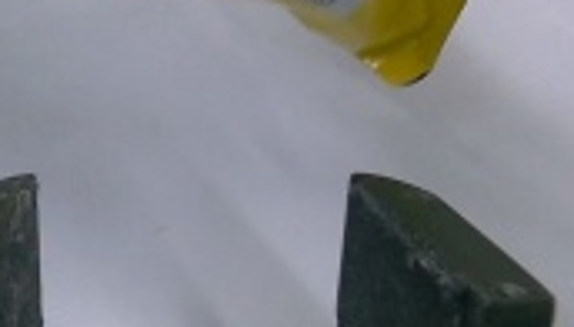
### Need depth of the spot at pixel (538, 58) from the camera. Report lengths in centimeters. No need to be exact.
20 cm

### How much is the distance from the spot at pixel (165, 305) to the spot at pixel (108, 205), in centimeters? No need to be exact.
3 cm

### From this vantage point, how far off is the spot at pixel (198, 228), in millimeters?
173 mm

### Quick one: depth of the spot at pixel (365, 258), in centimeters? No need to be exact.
10 cm

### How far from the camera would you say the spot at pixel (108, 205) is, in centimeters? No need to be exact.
18 cm

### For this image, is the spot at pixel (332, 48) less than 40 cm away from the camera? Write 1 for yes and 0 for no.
1

